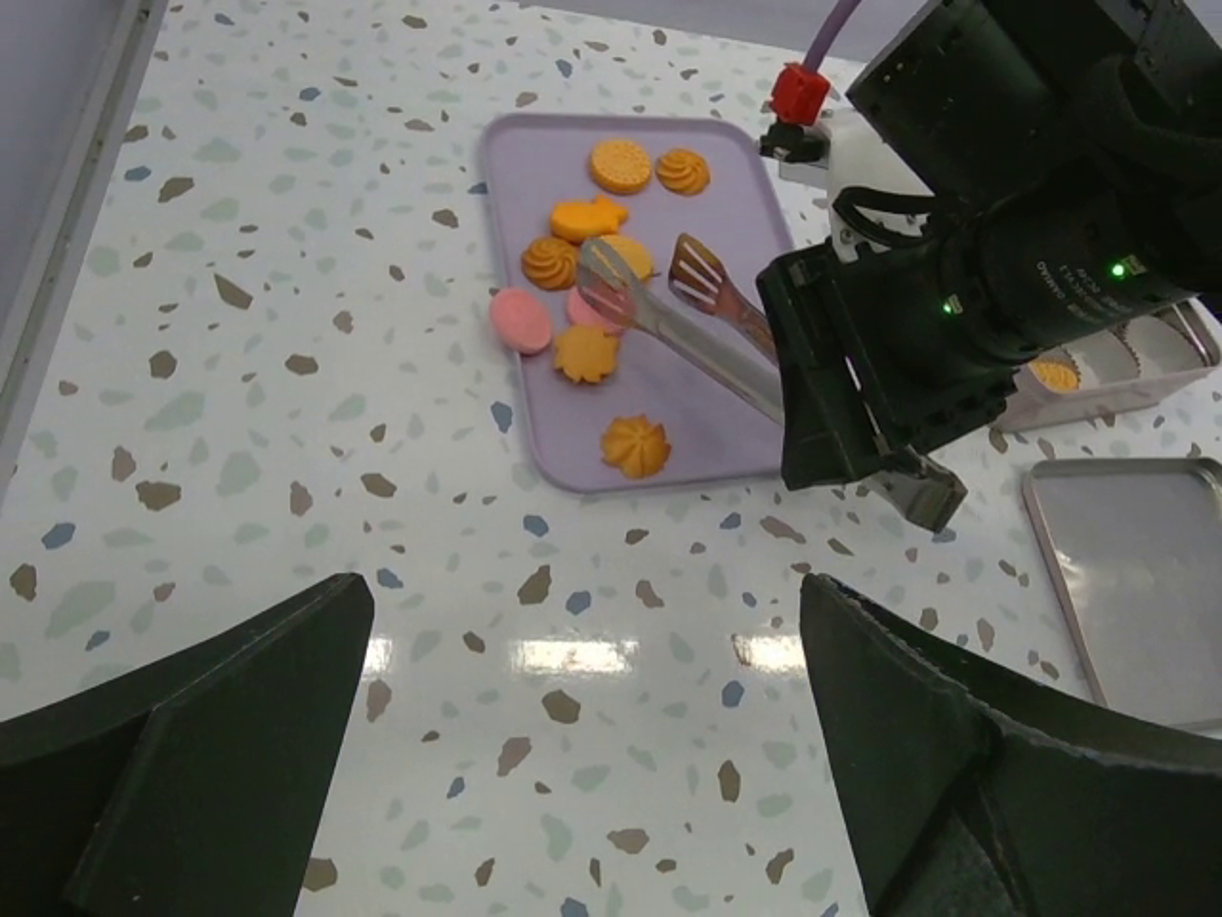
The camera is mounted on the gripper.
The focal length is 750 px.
Would the gripper, opening to 0.06 meters, be too small for the cookie located at [621, 167]? no
Along the camera's axes, how far is it from the lilac tray located at [537, 153] to the cookie located at [621, 167] in each of left/right, up/down and forward/back? In m, please. 0.063 meters to the right, then 0.012 meters down, then 0.005 meters back
